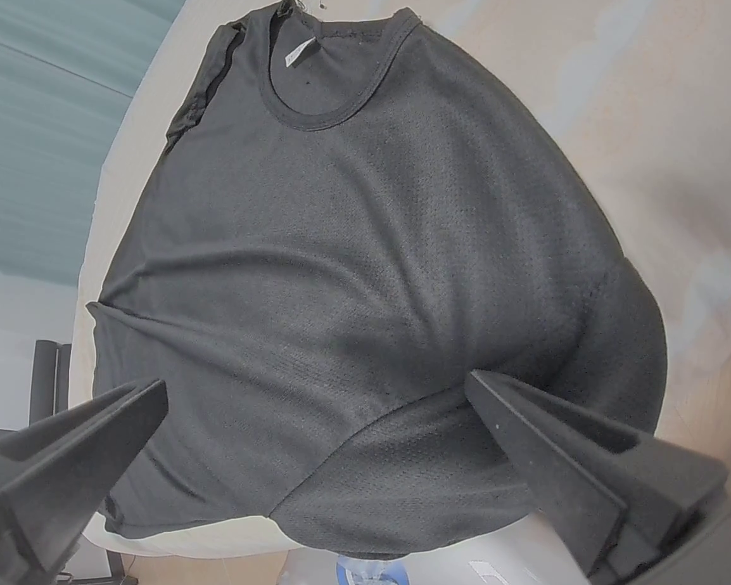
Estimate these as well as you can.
From the lens, point (396, 63) is about 13.9 centimetres away.
For point (586, 81) versus point (256, 154), the deeper object is point (256, 154).
The depth of point (62, 212) minus the depth of point (467, 39) comes out to 136.7 centimetres.
Between point (295, 340) and point (461, 450), the one lying at greater depth is point (295, 340).
